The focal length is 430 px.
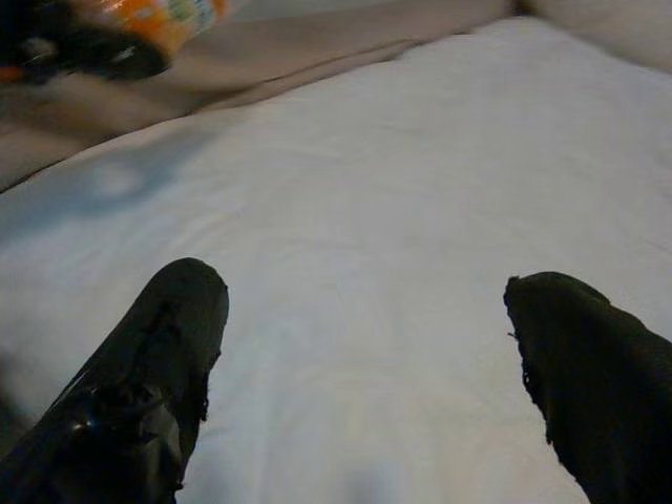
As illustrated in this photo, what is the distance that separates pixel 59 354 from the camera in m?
0.274

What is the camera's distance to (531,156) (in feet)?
1.674

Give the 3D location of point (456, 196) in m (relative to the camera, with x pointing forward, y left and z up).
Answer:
(0.428, -0.124, 0.054)

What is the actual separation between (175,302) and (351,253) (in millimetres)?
269

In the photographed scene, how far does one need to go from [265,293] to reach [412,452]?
0.140 m

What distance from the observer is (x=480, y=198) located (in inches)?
17.03

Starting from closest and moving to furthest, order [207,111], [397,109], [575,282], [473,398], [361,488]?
[575,282]
[361,488]
[473,398]
[207,111]
[397,109]

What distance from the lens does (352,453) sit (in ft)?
0.806

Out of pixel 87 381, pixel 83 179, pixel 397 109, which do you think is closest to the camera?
pixel 87 381

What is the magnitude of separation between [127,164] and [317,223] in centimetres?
17.4

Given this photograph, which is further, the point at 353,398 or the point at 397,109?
the point at 397,109

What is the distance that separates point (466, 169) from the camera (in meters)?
0.464

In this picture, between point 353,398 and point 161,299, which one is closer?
point 161,299

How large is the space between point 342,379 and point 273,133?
0.275m

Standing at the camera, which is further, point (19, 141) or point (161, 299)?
point (19, 141)

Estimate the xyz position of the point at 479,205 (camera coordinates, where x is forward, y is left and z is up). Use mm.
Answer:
(425, -146, 46)

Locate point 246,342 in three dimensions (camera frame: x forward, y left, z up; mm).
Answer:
(279, 56, -60)

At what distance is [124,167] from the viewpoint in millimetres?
368

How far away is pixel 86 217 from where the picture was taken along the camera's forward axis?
0.326 metres

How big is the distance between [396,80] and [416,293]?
371mm

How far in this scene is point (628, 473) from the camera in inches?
2.55

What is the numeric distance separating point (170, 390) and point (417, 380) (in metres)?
0.234

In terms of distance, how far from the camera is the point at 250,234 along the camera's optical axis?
1.118ft
